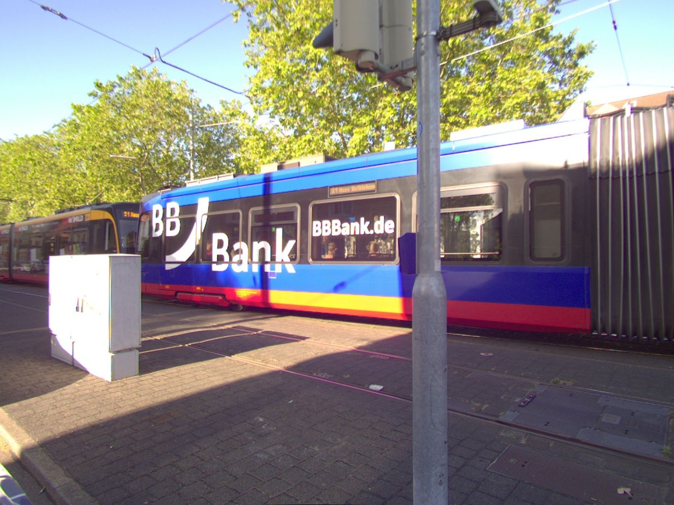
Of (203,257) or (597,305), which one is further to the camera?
(203,257)

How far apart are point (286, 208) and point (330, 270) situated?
1.78 m

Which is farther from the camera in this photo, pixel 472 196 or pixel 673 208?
pixel 472 196

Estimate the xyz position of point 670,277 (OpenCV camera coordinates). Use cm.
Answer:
(426, 32, 560)

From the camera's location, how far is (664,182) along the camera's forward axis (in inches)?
222

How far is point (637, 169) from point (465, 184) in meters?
2.24

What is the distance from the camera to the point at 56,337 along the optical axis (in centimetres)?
722

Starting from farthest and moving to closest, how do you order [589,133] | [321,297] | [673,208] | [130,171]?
[130,171] > [321,297] > [589,133] > [673,208]

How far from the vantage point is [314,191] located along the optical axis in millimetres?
8674

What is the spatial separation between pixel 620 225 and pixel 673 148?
3.63ft

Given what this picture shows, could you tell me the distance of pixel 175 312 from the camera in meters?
10.5

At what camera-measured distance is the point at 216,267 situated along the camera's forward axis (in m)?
10.2

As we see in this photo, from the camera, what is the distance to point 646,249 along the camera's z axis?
5.63m

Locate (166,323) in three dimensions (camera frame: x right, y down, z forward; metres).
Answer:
(-3.67, 1.48, 8.84)

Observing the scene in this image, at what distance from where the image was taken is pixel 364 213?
10.9m

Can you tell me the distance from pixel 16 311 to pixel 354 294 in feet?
31.5

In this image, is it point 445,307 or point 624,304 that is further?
point 445,307

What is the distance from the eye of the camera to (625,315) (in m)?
5.68

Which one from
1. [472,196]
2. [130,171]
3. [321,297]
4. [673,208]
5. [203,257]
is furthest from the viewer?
[130,171]

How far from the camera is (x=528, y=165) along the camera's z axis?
21.2 ft

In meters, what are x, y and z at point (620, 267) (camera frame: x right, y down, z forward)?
(3.73, 0.19, 5.74)

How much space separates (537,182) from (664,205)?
1.52 meters

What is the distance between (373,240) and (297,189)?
8.34ft
